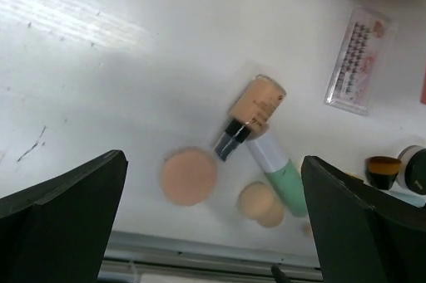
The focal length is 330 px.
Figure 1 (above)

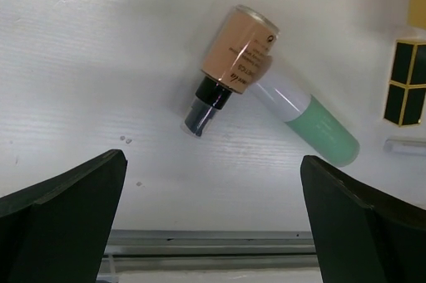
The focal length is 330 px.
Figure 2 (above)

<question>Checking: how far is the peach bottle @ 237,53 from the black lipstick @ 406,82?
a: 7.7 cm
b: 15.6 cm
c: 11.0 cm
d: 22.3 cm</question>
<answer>b</answer>
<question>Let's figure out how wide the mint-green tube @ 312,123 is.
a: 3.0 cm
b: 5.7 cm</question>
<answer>a</answer>
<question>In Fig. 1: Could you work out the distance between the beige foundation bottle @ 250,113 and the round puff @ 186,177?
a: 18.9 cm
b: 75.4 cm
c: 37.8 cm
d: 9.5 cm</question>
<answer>d</answer>
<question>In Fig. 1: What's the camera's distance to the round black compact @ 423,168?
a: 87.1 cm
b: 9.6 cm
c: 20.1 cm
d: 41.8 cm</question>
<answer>d</answer>
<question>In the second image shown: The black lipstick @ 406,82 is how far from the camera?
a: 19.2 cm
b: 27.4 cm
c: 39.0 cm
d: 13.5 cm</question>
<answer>b</answer>
